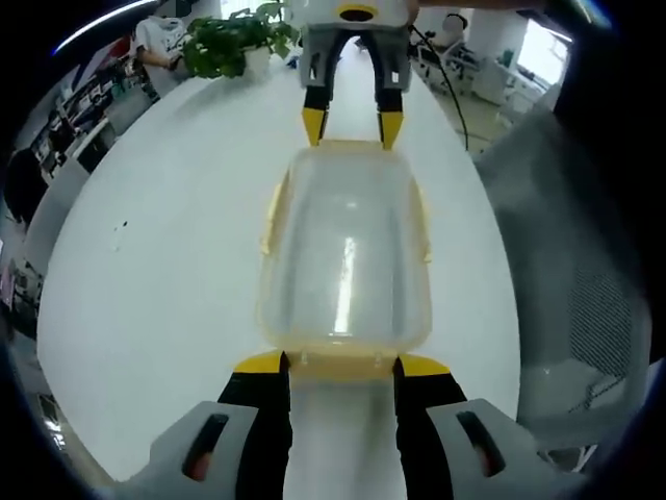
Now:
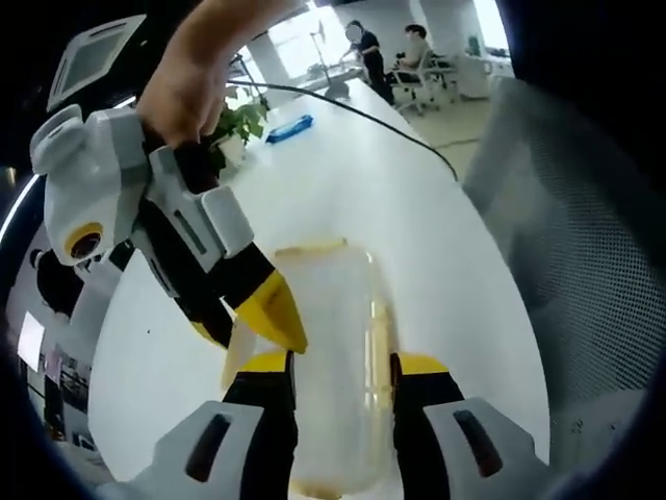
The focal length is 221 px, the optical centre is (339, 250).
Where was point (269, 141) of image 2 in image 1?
[290, 64]
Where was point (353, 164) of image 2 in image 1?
hidden
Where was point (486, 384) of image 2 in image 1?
[479, 307]
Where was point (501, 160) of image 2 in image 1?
[511, 157]
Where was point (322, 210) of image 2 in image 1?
[351, 136]
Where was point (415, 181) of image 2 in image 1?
[436, 143]
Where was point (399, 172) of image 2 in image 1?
[423, 130]
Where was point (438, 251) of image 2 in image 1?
[450, 199]
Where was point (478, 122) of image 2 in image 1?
[479, 121]
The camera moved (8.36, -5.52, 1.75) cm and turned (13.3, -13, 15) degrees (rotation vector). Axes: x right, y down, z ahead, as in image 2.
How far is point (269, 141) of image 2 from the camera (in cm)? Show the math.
Same point in image 1: (290, 64)
Lens distortion: too large to triangulate
Estimated depth ≈ 69.4 cm
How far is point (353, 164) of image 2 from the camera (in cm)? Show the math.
Same point in image 1: hidden, so can't triangulate
Estimated depth ≈ 39.5 cm
